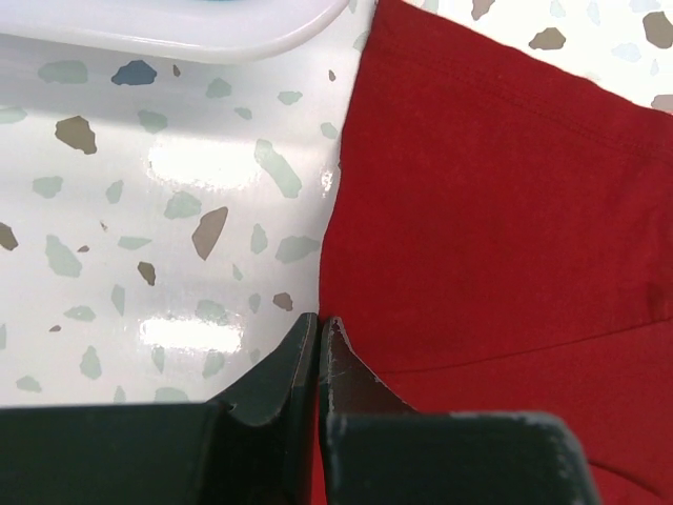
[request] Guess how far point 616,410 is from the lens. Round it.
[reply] Somewhere near 23 cm.
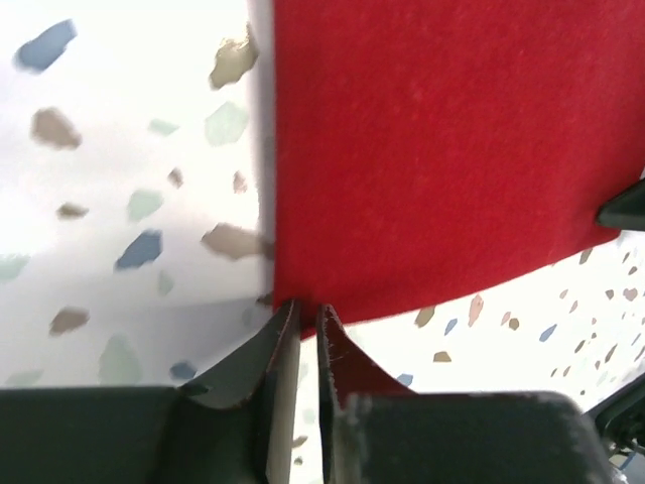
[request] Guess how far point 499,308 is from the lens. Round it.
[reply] Somewhere near 23 cm.
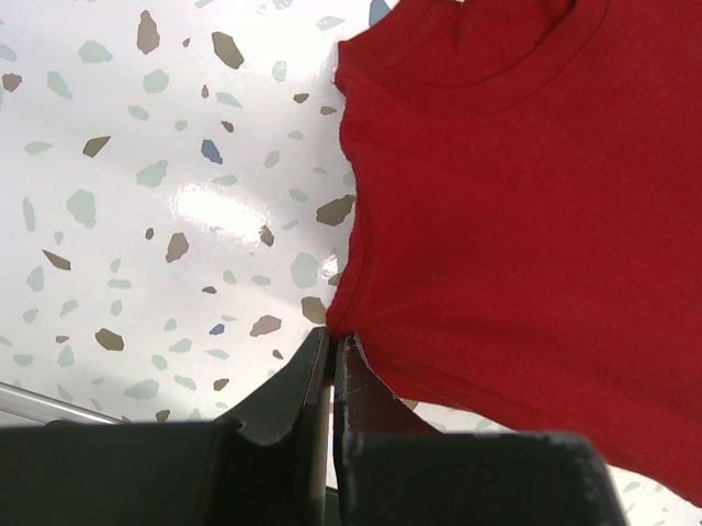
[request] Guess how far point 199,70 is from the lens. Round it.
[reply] Somewhere near 23 cm.
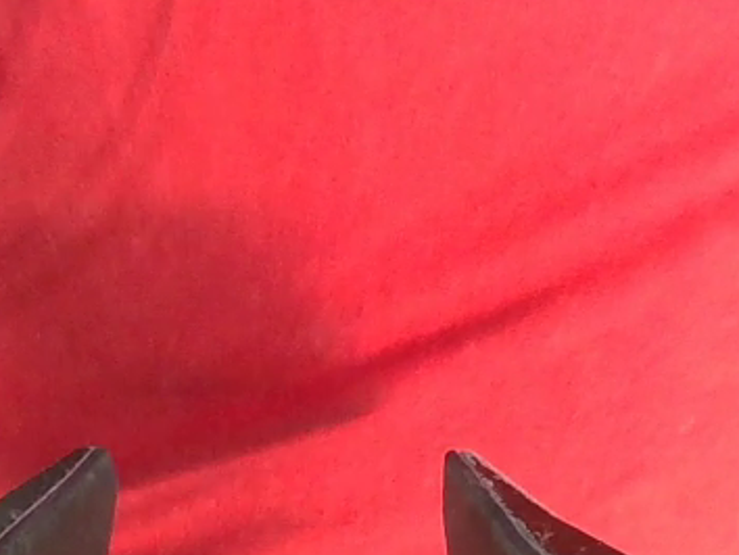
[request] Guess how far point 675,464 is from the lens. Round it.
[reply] Somewhere near 23 cm.
